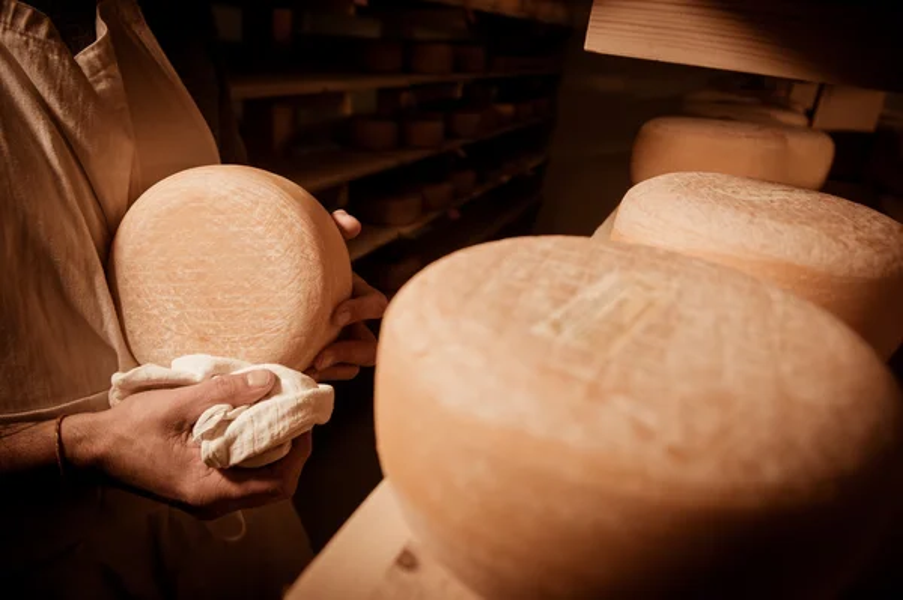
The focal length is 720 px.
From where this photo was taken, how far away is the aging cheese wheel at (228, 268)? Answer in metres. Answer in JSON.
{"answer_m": 0.564}
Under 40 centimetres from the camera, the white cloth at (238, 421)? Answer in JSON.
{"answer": false}
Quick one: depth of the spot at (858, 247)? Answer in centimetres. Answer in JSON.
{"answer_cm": 44.9}
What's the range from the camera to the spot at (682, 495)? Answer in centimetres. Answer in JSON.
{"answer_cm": 28.5}
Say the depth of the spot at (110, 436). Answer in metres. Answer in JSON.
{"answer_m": 0.616}
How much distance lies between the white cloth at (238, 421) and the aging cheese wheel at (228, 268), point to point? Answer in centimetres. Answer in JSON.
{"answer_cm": 12.3}
